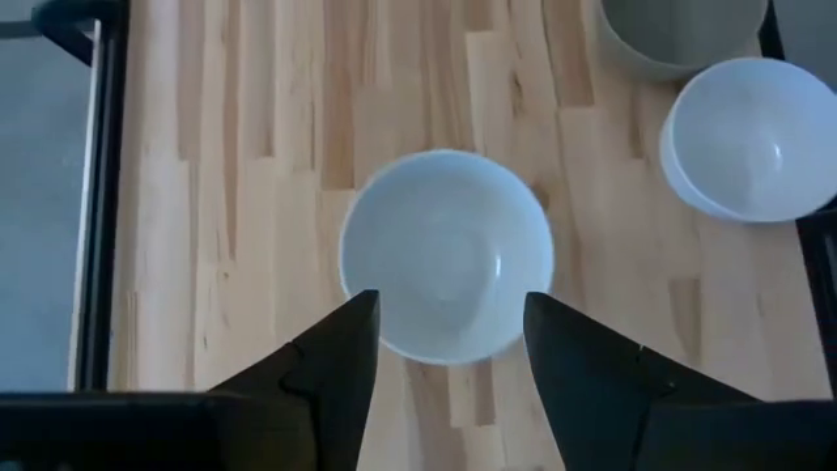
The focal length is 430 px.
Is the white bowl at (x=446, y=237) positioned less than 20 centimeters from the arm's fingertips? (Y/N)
N
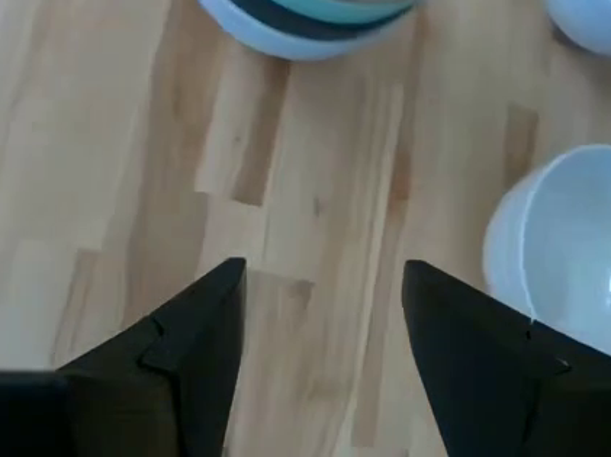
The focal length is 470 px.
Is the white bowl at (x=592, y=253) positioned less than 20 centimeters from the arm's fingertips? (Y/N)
N
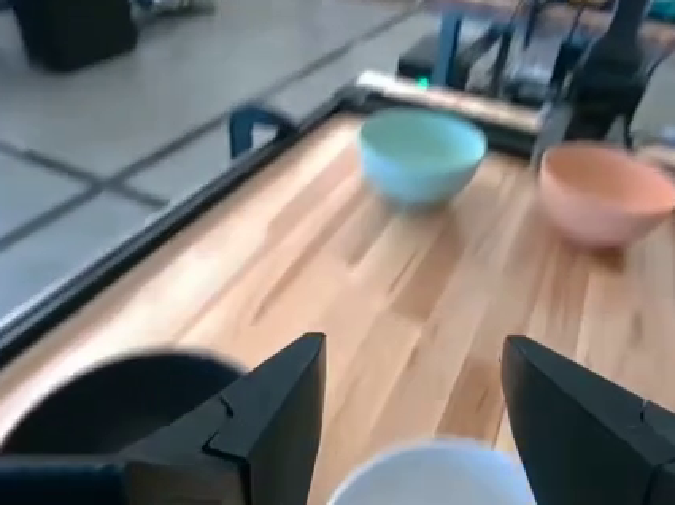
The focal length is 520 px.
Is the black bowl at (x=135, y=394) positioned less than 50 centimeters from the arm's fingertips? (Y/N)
Y
